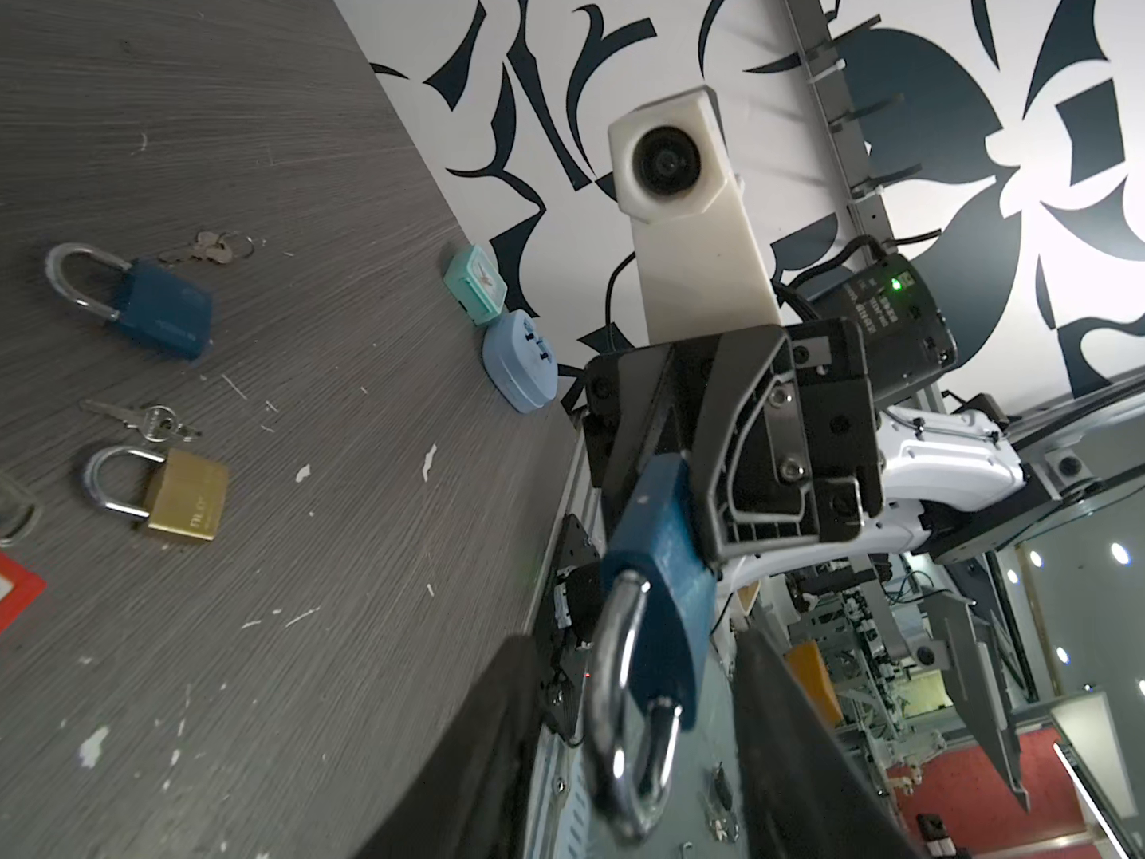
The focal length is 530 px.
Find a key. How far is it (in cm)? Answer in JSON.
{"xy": [157, 422], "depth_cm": 24.5}
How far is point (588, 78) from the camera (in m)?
0.63
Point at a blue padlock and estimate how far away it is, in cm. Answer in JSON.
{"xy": [157, 312], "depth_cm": 25.1}
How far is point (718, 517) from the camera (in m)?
0.11
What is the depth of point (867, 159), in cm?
62.1
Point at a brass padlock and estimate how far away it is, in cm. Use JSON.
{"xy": [189, 485], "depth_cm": 24.0}
